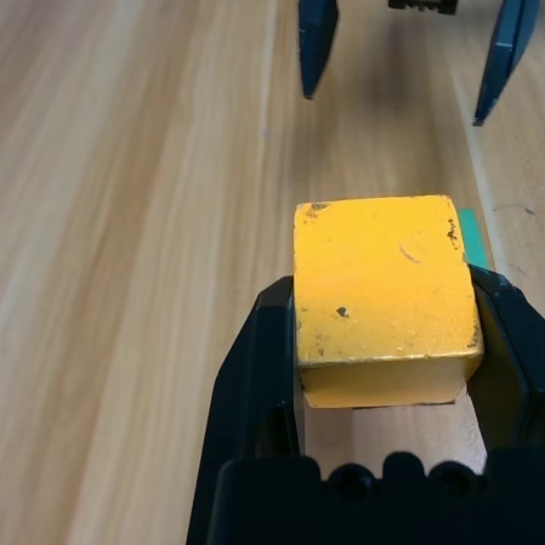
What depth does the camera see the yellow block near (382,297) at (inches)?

around 4.2 in

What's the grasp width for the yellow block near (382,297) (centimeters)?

around 4.0 cm

